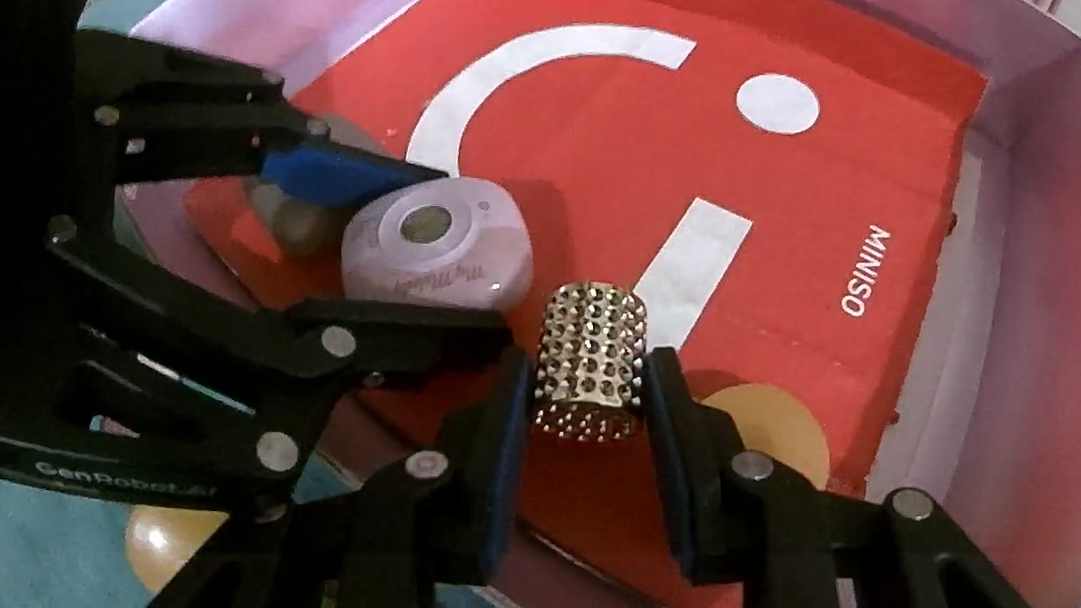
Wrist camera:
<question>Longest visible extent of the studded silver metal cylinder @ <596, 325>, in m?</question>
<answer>0.037</answer>
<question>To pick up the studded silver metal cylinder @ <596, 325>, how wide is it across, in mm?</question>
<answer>23</answer>
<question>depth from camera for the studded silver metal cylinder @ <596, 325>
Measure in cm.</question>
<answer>11.7</answer>
